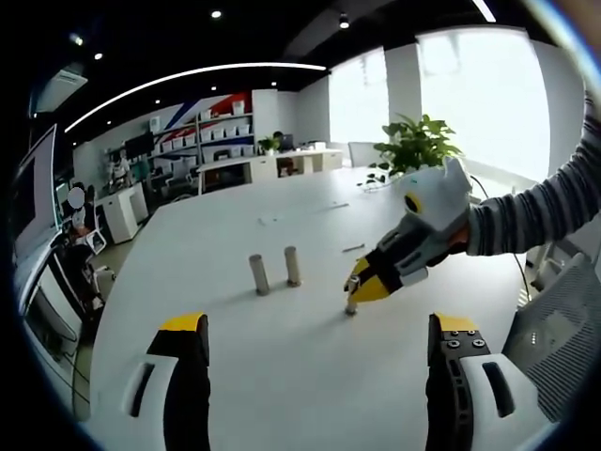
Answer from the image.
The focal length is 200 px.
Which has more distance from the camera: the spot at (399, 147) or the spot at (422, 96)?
The spot at (422, 96)
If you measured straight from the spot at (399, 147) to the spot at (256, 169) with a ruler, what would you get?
About 7.6 feet
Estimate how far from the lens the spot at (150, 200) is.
About 11.5 feet
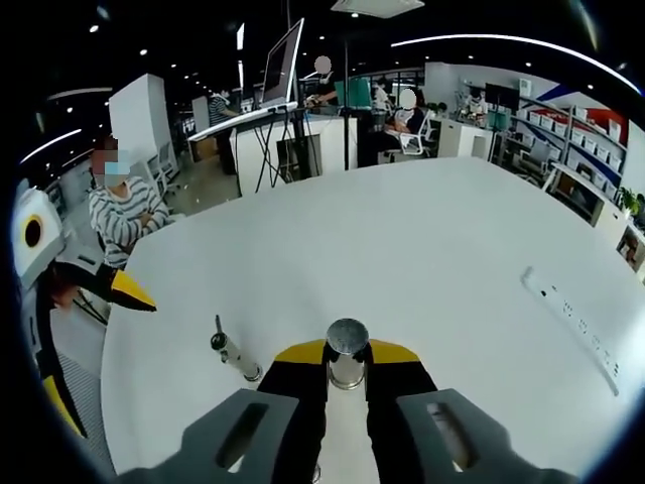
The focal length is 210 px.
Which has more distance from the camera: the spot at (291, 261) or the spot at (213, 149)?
The spot at (213, 149)
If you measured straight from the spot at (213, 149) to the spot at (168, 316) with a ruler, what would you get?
About 16.0 feet
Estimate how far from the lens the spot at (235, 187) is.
About 8.1 feet
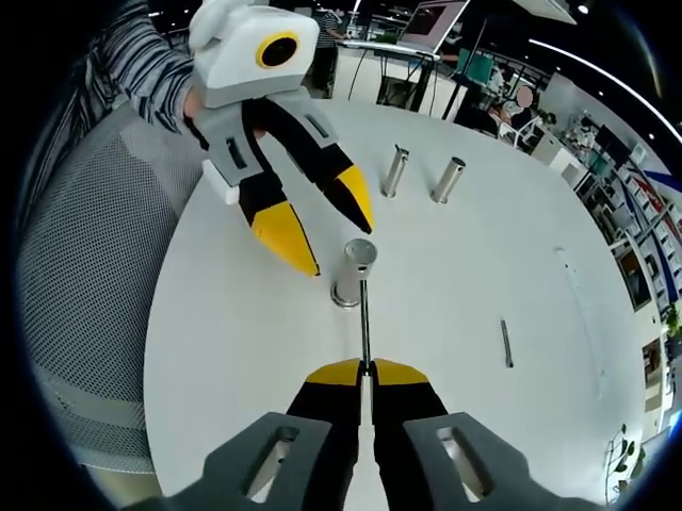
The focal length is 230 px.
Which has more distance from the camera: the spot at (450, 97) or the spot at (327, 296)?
The spot at (450, 97)
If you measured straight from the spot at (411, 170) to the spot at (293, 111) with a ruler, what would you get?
About 0.7 feet
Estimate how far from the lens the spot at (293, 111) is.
About 0.4 feet
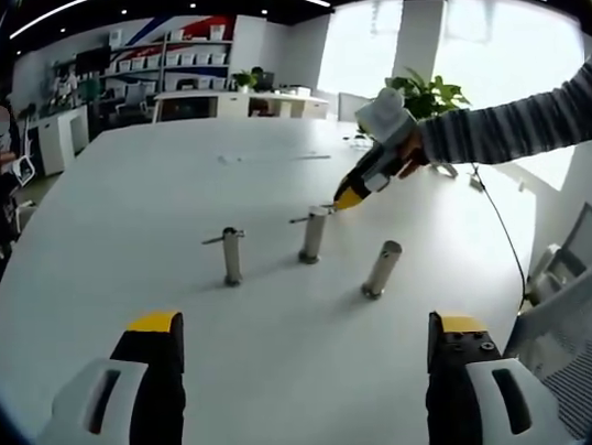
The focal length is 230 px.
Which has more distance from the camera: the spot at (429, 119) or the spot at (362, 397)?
The spot at (429, 119)
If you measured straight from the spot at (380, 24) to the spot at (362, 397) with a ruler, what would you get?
About 13.1 feet
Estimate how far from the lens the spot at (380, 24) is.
About 7.8 feet
